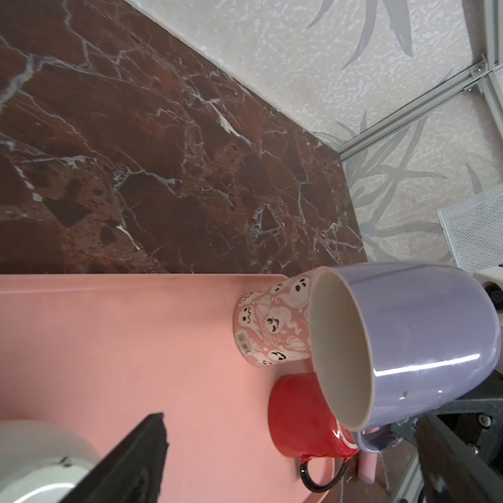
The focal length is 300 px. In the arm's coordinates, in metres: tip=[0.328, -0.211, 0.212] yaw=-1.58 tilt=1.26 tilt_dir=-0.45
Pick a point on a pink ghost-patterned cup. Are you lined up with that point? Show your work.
Pink ghost-patterned cup: pixel (273, 326)
Going straight down, the gripper lands at: (59, 447)
Offset right in the image ≈ 0.134 m
Offset up in the image ≈ 0.103 m
Image right, in the arm's axes = (cos(yaw), sin(yaw)) = (cos(-1.58), sin(-1.58)) = (-0.009, -1.000)
Image up, in the arm's axes = (-sin(yaw), cos(yaw)) = (1.000, -0.009)
Move = offset right × image right + offset up × image up = 0.134 × (-0.009, -1.000) + 0.103 × (1.000, -0.009) = (0.102, -0.135) m
Target = tip + move = (0.328, -0.211) + (0.102, -0.135) = (0.430, -0.346) m
Distance to move = √(0.102² + (-0.135)²) = 0.169 m
Lined up (within 0.02 m)? 0.169 ≥ 0.02, so no
